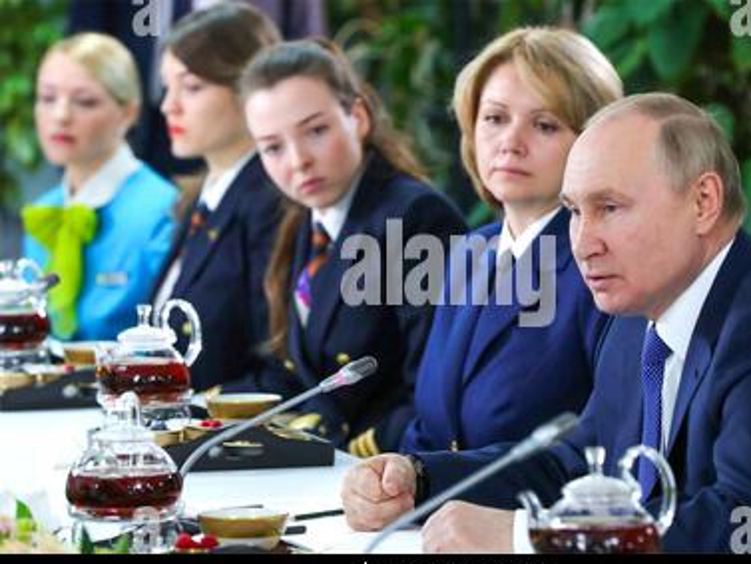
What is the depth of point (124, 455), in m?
4.492
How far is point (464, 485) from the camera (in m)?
3.326
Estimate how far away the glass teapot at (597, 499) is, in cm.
352.5
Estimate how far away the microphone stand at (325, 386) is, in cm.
465.2
